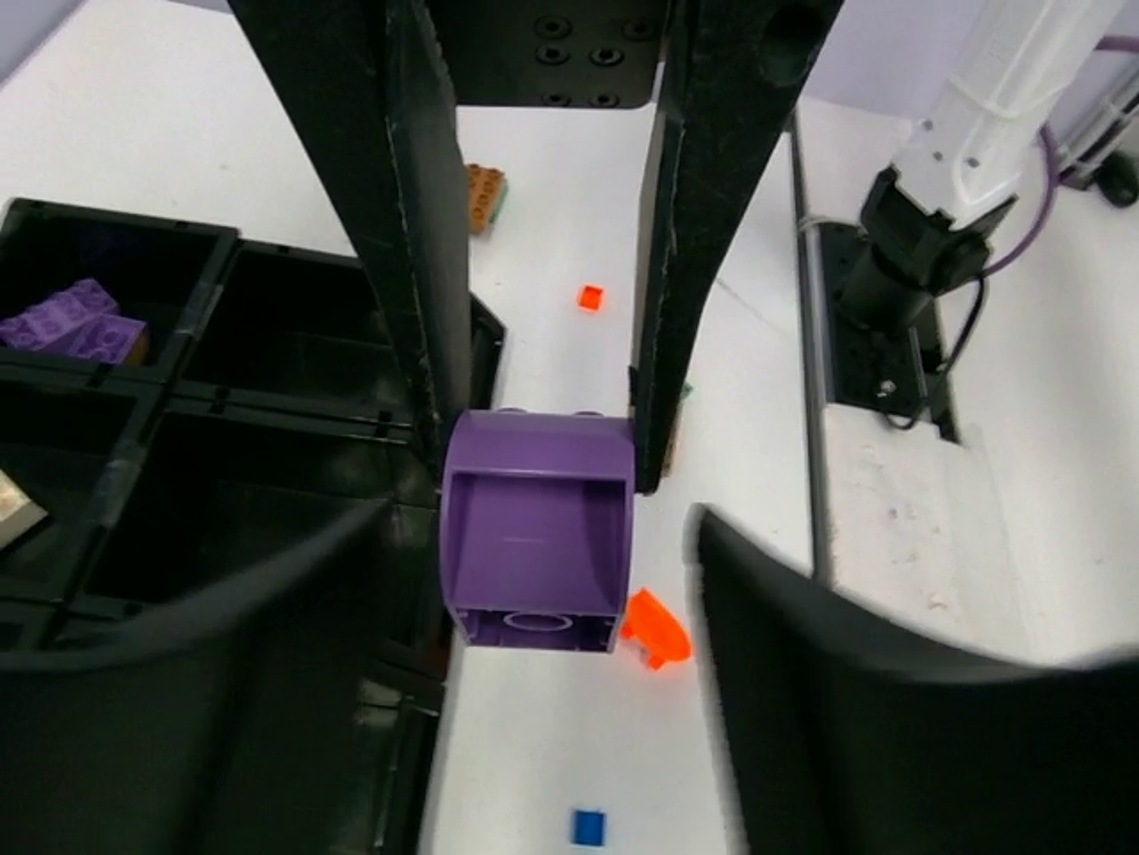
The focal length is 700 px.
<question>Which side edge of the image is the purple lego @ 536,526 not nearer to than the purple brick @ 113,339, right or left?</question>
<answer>left</answer>
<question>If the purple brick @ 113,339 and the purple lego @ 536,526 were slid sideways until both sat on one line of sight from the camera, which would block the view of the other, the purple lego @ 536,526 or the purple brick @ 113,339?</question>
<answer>the purple lego</answer>
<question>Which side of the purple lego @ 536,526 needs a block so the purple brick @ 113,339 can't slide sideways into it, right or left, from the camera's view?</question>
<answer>left</answer>
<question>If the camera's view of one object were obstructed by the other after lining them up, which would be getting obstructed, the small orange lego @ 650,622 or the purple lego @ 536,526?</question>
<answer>the small orange lego</answer>
